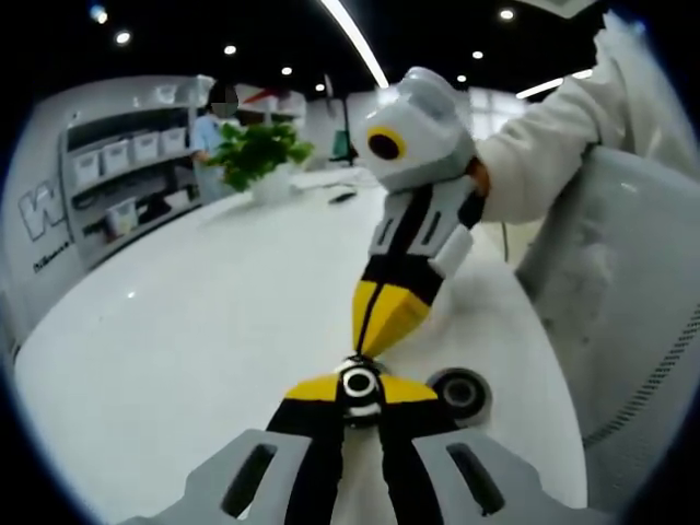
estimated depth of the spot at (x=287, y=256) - 0.331 m
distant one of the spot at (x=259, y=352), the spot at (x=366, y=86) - The spot at (x=366, y=86)
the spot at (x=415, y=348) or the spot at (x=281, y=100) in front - The spot at (x=415, y=348)
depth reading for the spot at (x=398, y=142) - 0.134 m
